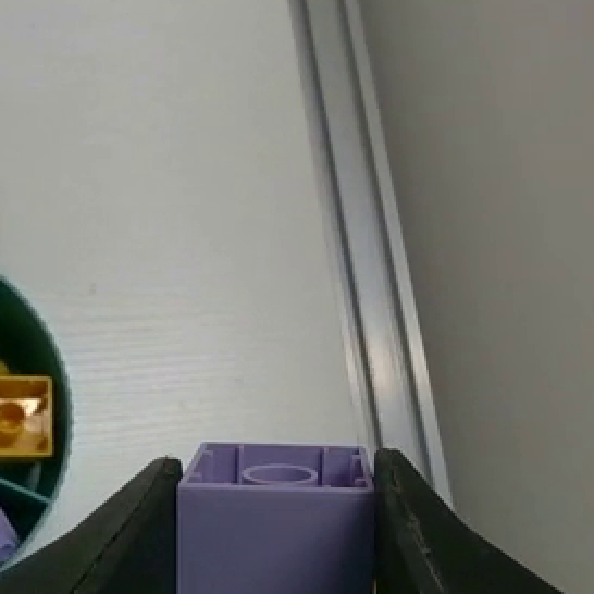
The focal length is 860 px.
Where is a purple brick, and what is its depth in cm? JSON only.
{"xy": [273, 516], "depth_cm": 13.4}
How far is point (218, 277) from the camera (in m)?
0.475
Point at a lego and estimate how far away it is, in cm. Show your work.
Location: (11, 405)
Endpoints: (9, 377), (9, 458)
Apparent size = 458 - 377 = 81 px
Real size ≈ 3.1 cm
Depth = focal length · real size / apparent size = 860 · 3.1 / 81 = 32.9 cm
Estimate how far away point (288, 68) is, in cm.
53.1
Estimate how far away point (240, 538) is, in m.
0.135
